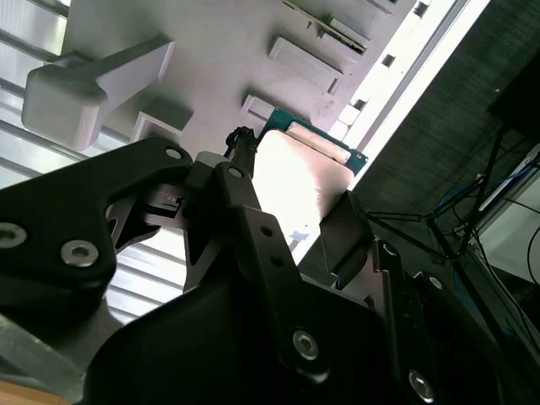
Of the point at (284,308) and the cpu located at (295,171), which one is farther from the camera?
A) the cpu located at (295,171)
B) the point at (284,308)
A
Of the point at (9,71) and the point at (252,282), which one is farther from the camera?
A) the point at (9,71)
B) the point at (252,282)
A
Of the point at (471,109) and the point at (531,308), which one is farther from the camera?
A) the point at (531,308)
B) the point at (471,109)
A
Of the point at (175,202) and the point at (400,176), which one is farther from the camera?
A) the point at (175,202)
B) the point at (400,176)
B
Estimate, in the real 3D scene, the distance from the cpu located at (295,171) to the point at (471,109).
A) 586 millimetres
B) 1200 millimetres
B
